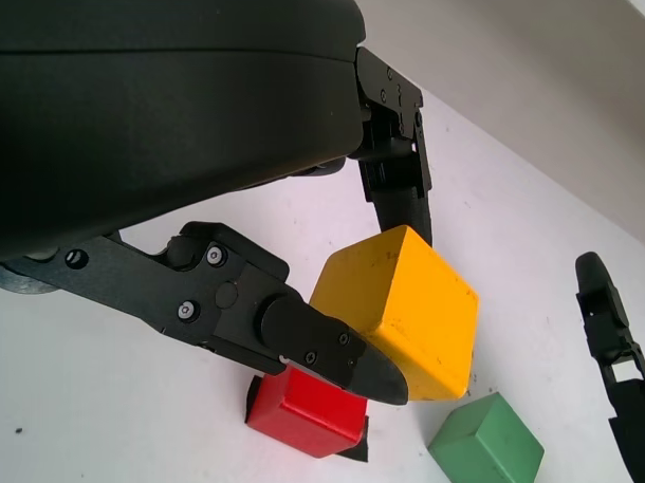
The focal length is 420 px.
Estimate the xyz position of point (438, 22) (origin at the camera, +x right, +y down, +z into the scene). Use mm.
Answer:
(133, -251, 469)

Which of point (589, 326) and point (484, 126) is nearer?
point (589, 326)

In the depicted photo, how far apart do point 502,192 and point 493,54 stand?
0.571 ft

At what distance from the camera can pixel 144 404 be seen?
0.662 feet

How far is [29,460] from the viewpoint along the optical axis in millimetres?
170

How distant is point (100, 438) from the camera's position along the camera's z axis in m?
0.186

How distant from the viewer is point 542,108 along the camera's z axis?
54.7 centimetres

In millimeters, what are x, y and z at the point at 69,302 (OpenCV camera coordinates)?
(-126, 31, 206)

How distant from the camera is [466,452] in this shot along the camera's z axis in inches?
9.98

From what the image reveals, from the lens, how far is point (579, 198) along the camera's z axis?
678 mm

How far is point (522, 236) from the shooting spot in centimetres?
51.5

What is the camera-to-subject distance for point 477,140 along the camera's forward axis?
0.592 meters

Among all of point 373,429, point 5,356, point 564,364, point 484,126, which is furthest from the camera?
point 484,126

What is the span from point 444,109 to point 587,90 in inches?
6.89

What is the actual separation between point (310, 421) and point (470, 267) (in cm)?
27.5

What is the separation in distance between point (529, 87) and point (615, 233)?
0.353 meters

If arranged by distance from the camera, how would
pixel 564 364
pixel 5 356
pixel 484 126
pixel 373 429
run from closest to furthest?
1. pixel 5 356
2. pixel 373 429
3. pixel 564 364
4. pixel 484 126

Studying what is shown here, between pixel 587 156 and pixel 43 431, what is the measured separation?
2.285 feet

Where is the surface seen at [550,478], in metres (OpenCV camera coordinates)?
(0.178, 0.186, 0.322)

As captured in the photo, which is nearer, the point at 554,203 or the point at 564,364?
the point at 564,364

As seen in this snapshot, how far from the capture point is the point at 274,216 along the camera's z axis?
30.7cm

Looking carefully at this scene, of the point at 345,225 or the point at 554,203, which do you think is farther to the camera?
the point at 554,203
